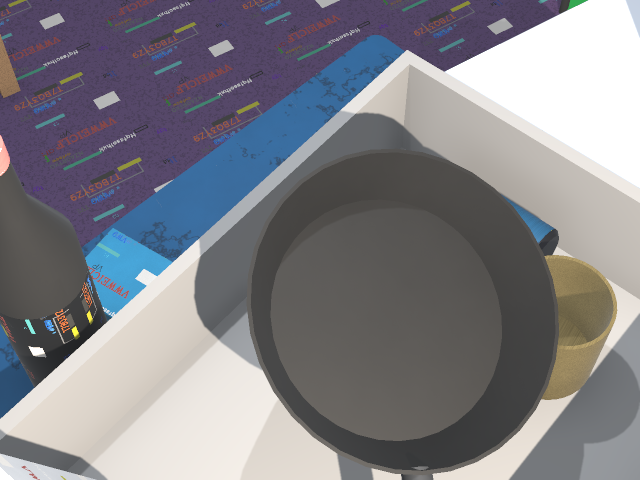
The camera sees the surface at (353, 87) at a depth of 1.073 m.
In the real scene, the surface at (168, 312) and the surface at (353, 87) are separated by 0.360 m, point to point.
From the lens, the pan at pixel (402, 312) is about 0.795 m away.
